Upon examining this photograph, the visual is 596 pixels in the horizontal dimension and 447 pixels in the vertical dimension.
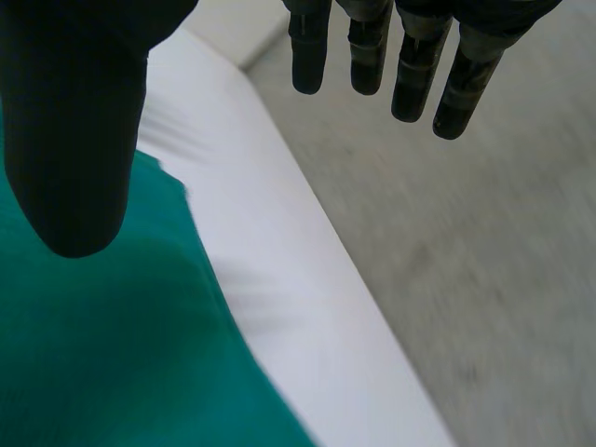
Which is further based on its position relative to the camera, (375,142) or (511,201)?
(375,142)

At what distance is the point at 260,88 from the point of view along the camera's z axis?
846mm

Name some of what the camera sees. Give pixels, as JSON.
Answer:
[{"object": "green cloth", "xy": [103, 345]}]

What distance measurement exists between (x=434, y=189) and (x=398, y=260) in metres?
0.131

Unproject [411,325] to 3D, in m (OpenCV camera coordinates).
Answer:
(0.186, 0.168, 0.586)

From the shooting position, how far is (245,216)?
0.454 meters

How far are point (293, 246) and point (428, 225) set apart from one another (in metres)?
0.239

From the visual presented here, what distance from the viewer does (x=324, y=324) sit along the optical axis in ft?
1.493

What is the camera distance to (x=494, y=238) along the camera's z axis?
543 millimetres

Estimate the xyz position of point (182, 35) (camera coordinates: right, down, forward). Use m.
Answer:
(-0.207, -0.342, 0.674)

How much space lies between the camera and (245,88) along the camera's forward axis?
78.9 cm

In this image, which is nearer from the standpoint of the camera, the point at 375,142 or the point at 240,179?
the point at 240,179

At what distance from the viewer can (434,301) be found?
0.573m

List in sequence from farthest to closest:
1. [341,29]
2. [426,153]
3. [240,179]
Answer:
[341,29] > [426,153] > [240,179]

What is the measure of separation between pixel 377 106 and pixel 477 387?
49.2cm

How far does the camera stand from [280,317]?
39.7 cm

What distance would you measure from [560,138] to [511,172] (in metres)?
0.076

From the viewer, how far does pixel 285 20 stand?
82.3 centimetres
